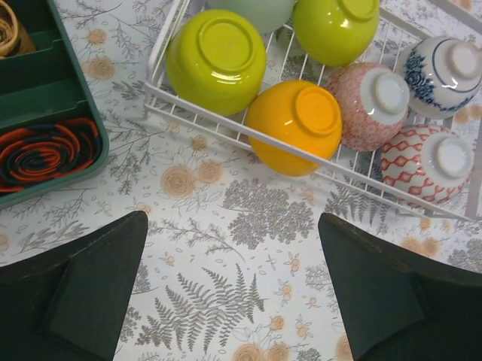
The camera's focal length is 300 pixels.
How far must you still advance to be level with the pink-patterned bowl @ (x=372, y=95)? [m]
approx. 0.208 m
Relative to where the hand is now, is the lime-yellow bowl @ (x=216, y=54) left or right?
left
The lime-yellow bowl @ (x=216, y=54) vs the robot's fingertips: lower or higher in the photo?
higher
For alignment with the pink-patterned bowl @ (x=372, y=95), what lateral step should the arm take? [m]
right 0.156 m
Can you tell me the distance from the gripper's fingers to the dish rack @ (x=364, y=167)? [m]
approx. 0.352 m
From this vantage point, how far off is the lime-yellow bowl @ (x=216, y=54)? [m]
approx. 0.287 m
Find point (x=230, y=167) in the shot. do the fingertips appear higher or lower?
lower
